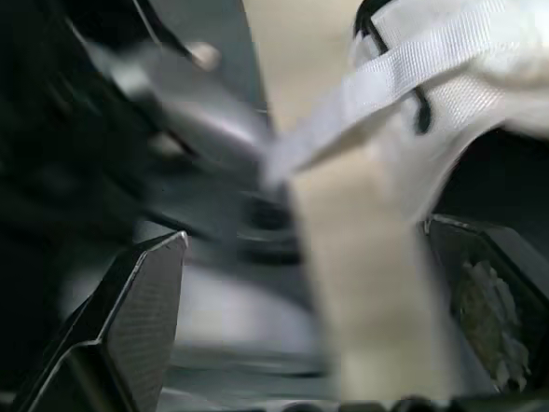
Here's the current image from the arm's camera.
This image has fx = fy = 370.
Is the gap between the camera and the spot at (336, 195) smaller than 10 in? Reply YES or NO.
YES
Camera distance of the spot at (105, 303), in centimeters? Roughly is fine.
7 cm
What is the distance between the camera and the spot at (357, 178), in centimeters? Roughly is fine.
17 cm
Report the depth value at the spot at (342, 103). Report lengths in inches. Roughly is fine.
7 in
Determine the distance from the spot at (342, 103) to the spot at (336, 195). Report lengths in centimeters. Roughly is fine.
4 cm
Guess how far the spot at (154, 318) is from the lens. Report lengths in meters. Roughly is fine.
0.08 m
